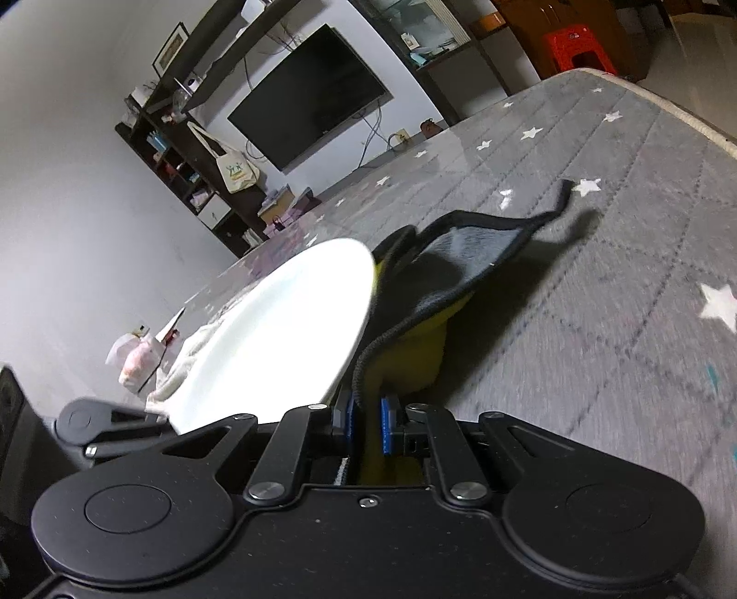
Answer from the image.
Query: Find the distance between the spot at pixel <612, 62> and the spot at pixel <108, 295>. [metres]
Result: 3.357
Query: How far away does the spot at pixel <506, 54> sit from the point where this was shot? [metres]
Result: 1.472
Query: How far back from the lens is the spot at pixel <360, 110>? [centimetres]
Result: 203.6
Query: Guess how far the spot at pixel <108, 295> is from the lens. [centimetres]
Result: 181.6
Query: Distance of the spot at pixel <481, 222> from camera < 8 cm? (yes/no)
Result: No.
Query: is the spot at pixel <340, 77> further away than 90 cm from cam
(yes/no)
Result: Yes.
